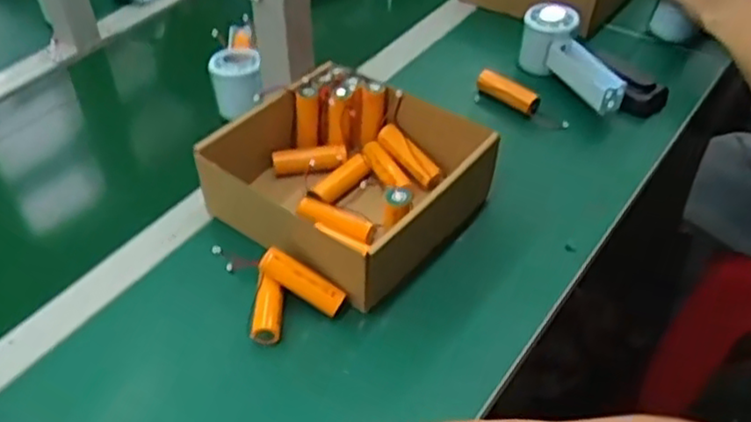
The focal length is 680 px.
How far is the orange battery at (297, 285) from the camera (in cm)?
54.0
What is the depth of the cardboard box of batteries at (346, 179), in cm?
61.2
